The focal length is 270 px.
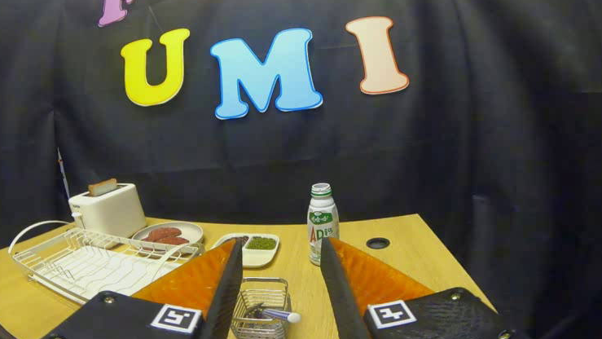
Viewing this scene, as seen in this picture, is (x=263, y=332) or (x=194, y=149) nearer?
(x=263, y=332)

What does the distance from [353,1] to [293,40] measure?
26.7 centimetres

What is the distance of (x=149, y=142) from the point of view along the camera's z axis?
32.43 inches

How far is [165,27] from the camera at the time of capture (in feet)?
2.421

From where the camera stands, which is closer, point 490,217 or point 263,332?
point 263,332

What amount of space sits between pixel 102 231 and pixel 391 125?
886mm

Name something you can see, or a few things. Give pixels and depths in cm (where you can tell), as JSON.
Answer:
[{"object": "small white tray", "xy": [252, 248], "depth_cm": 59.0}, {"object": "white toaster", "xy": [109, 209], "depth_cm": 56.2}, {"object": "drink bottle", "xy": [322, 223], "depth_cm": 48.8}, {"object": "white wire dish rack", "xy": [96, 261]}, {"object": "round plate", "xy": [168, 234], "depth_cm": 65.0}, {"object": "small wire basket", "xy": [260, 312]}]

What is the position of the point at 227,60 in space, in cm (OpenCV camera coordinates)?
(-23.2, -39.3, 76.0)

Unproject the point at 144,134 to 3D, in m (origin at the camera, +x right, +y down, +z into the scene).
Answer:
(-0.549, -0.126, 0.819)

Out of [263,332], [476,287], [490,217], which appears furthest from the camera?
[490,217]

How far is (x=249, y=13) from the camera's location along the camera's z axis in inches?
28.51

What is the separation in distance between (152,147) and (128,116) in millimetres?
171

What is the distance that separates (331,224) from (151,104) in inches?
29.39

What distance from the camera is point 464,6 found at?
0.603 meters

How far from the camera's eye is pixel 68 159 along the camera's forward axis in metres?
0.846

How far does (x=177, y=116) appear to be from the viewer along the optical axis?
0.804 metres

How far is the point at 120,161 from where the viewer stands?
84.2 cm

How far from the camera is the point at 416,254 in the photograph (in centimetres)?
50.7
